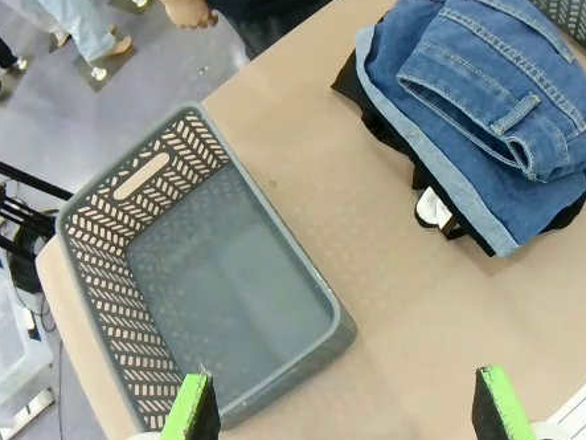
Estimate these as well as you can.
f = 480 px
the spot at pixel [476, 48] z distance from camera = 15.7 in
the spot at pixel [360, 178] z distance from camera = 21.7 in
the spot at pixel [490, 243] z distance from camera = 16.3 in
